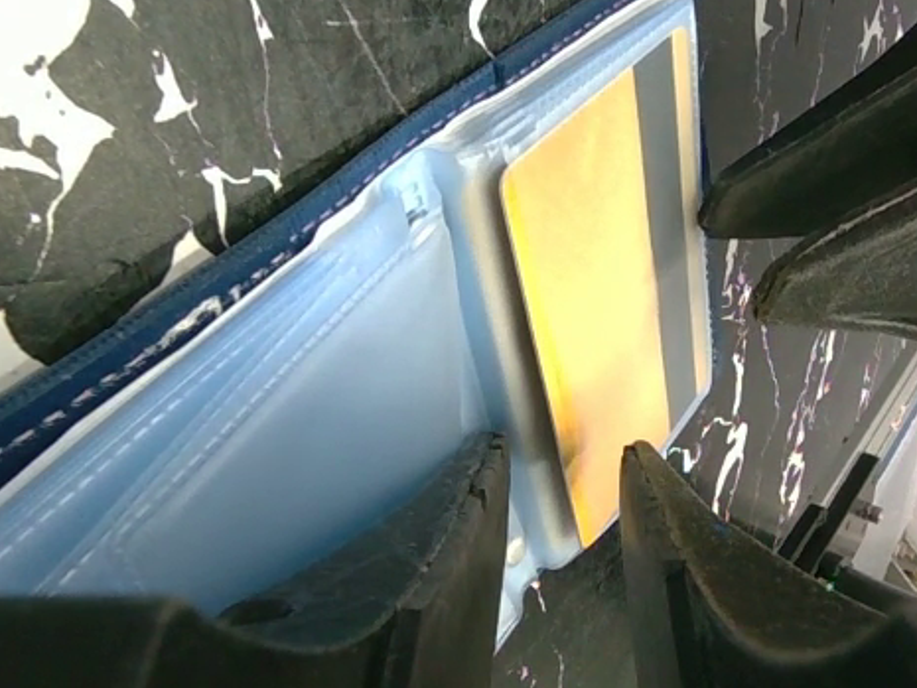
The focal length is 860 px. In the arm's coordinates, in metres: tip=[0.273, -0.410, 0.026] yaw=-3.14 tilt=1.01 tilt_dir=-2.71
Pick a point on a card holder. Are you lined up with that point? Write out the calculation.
Card holder: at (208, 487)
Going straight down, the gripper lands at: (555, 453)
Gap right in the image ~ -0.060 m
Gap up in the image ~ 0.030 m (measured parallel to the ground, though from here the point appears below the landing spot)
Image right, in the arm's axes = (cos(yaw), sin(yaw)) = (cos(-3.14), sin(-3.14)) = (-1.000, -0.002)
Image up, in the arm's axes = (-sin(yaw), cos(yaw)) = (0.002, -1.000)
Move = gap right * image right + gap up * image up = -0.060 * (-1.000, -0.002) + 0.030 * (0.002, -1.000) = (0.060, -0.030) m
New position = tip + move = (0.273, -0.410) + (0.060, -0.030) = (0.333, -0.440) m
Distance to move = sqrt(0.060**2 + (-0.030)**2) = 0.067 m
Lined up (within 0.02 m)? 0.067 >= 0.02, so no
